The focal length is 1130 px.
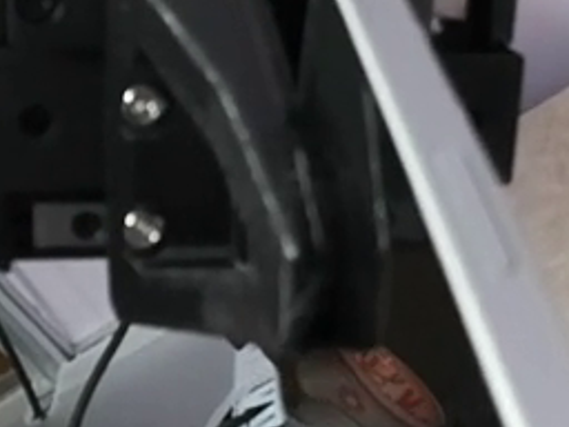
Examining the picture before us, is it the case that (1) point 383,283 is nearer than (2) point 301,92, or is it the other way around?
(1) point 383,283

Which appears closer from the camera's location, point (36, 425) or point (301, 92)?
point (301, 92)

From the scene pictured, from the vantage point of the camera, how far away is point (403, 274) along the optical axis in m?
0.11

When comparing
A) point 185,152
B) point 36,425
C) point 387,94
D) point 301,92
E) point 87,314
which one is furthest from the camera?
point 87,314

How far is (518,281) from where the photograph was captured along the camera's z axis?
0.268 feet

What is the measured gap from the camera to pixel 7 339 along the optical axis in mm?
765

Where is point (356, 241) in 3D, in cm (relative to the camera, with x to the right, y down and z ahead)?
(0.8, 0.3, 12.3)

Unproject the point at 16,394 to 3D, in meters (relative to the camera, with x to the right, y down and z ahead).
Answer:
(-0.199, 0.134, 0.824)

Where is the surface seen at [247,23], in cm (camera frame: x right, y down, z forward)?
(-0.5, -2.7, 16.0)

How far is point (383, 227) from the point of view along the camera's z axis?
116 mm

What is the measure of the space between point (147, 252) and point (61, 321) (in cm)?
65.9

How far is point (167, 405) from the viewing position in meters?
0.69

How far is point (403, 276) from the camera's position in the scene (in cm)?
11.3

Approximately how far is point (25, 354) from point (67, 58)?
651 millimetres

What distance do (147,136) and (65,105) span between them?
0.03 meters

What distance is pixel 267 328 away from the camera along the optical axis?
0.448 feet

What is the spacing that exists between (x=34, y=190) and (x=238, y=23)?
0.209 feet

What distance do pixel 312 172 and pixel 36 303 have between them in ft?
2.33

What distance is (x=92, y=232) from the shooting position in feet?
0.71

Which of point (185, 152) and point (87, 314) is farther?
point (87, 314)

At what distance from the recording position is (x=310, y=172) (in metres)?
0.14

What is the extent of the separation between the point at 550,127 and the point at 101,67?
51.2cm

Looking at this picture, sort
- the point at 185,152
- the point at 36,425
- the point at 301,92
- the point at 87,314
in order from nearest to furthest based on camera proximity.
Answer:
1. the point at 301,92
2. the point at 185,152
3. the point at 36,425
4. the point at 87,314
